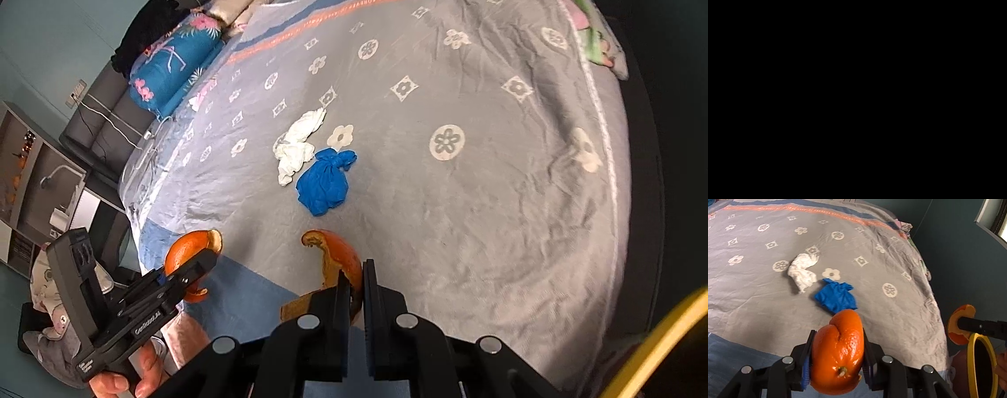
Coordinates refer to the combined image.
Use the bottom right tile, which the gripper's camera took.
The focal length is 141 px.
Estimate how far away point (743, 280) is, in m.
0.280
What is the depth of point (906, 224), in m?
0.736
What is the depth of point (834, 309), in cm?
26.7
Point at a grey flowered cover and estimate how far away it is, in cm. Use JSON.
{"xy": [734, 281], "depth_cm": 27.2}
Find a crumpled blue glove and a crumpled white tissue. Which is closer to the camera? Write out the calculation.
Crumpled blue glove: pixel (836, 299), depth: about 27.4 cm
Crumpled white tissue: pixel (802, 272), depth: about 30.4 cm
Compare the depths: 27.4 < 30.4
Closer to the camera: crumpled blue glove
